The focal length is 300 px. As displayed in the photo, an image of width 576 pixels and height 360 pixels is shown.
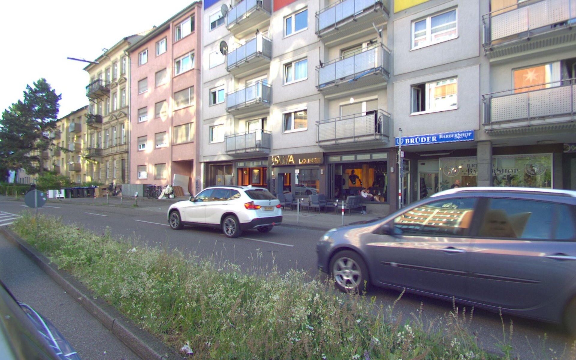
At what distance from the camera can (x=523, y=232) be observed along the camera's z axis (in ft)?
10.8

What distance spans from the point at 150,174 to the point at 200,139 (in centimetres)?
894

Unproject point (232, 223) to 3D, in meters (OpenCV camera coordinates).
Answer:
(-1.49, 1.25, 8.71)

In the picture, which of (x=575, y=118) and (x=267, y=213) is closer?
(x=267, y=213)

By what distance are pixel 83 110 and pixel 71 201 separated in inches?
764

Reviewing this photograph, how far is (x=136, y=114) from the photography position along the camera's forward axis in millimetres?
31275

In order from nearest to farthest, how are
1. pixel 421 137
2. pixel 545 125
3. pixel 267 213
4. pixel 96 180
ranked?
pixel 267 213
pixel 545 125
pixel 421 137
pixel 96 180

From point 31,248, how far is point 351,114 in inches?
544

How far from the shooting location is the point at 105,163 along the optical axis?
3712 cm

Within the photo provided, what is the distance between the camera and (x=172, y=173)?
85.2ft

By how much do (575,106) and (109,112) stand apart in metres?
40.3

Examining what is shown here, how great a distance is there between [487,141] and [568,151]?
3669mm

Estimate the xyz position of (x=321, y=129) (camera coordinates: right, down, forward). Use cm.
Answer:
(194, -248, 1533)

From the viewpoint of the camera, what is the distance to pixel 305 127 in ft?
55.8

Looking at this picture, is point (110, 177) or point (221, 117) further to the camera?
point (110, 177)

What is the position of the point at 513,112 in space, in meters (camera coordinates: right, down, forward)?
(7.86, -2.19, 10.21)

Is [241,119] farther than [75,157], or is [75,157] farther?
[75,157]

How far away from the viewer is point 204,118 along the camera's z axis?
23.2 metres

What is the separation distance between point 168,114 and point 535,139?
25878 mm

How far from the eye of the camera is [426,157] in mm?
15180

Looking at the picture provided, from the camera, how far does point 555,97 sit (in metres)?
9.54

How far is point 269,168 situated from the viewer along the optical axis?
1903 cm

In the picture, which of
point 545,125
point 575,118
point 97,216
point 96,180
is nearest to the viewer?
point 575,118
